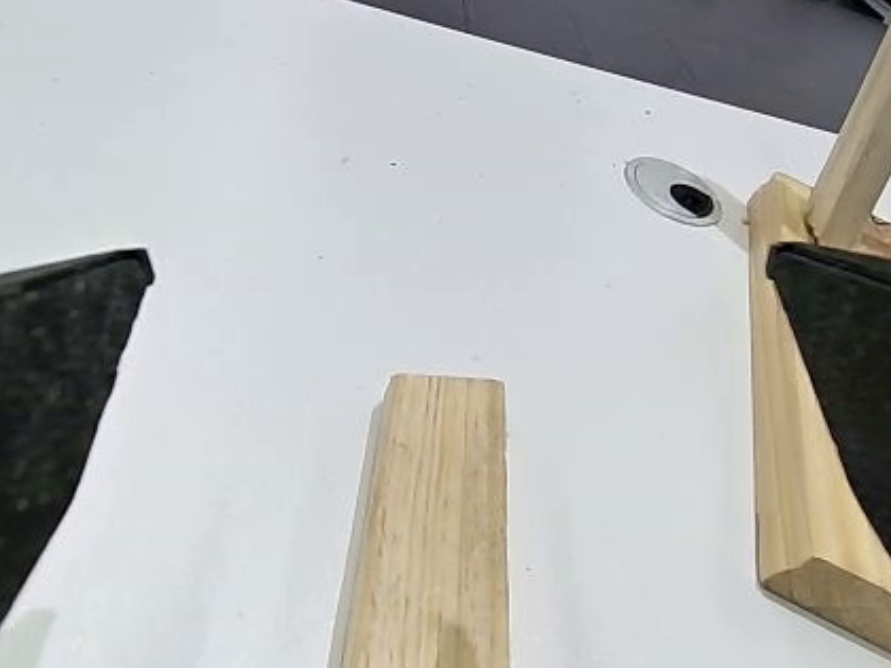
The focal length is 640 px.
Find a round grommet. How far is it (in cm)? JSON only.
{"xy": [667, 187], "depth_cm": 37.7}
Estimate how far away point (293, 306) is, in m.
0.225
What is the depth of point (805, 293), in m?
0.087
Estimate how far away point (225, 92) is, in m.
0.307
